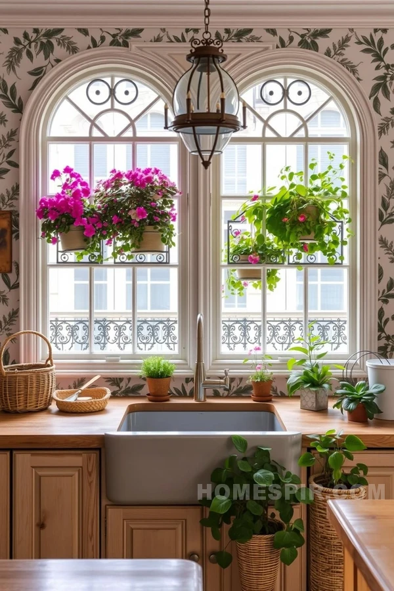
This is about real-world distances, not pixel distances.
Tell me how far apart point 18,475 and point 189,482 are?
0.68 metres

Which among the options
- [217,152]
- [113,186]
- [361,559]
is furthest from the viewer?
[113,186]

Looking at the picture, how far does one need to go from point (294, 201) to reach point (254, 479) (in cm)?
147

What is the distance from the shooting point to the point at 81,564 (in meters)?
1.34

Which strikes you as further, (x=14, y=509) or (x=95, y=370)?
(x=95, y=370)

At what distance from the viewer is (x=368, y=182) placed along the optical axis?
10.2ft

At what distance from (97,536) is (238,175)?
191 cm

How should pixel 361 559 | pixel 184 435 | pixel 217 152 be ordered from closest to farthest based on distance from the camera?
pixel 361 559 → pixel 217 152 → pixel 184 435

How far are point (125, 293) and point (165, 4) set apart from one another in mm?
1485

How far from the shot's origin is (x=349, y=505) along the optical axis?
151cm

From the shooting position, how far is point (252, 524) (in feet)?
7.29

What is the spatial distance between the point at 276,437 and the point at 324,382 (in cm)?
61

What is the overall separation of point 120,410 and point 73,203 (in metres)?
1.04

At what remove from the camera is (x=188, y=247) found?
317 cm

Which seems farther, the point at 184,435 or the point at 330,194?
the point at 330,194

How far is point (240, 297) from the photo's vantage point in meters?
3.24

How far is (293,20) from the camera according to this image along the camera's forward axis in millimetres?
3113

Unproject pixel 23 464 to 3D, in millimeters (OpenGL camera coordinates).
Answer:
(-691, -673, -2404)

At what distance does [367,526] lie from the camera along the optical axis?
135cm

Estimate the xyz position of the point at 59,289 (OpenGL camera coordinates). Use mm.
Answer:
(-736, 33, -3230)

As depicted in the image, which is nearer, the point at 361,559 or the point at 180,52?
the point at 361,559

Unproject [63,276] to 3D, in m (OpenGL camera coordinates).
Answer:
(-0.71, 0.10, -3.23)

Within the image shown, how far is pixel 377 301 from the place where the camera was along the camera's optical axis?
10.3 feet
